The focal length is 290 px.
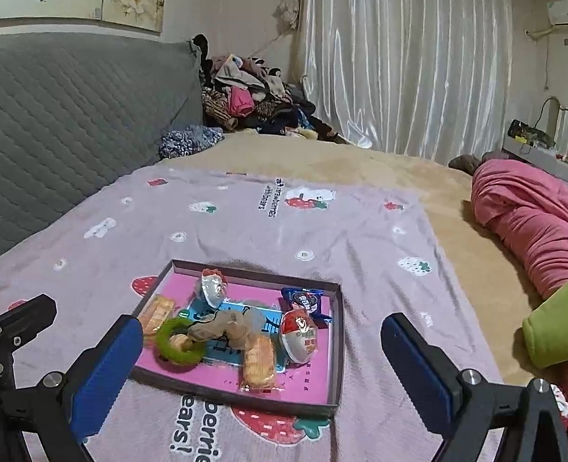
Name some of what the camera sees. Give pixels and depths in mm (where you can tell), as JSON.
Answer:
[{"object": "crumpled beige pouch", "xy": [227, 325], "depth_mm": 338}, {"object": "green fuzzy ring", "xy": [178, 340]}, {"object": "blue snack packet", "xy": [304, 298], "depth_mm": 448}, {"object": "shallow box tray", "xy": [339, 327], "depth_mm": 413}]

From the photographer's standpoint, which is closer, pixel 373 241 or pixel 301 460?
pixel 301 460

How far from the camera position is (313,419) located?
29.6 cm

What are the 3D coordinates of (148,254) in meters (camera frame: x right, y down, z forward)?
(-0.275, 0.048, 0.543)

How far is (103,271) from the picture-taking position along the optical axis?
47.6 cm

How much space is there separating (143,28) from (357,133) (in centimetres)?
181.0

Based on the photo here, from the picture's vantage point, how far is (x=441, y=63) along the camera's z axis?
204.1 cm

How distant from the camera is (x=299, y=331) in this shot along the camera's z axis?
1.174 feet

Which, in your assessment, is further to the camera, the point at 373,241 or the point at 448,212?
the point at 448,212

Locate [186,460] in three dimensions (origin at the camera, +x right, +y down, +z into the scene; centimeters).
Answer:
(-9.9, 24.8, 22.5)

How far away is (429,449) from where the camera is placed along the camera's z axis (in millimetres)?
237

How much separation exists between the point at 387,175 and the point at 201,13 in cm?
202.7

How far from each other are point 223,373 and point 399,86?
260.3 centimetres

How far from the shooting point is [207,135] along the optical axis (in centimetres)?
139.8

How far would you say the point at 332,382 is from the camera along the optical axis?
0.337 metres

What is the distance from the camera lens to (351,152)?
1430 mm

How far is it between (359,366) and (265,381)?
0.138 meters

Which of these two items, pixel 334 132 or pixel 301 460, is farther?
pixel 334 132
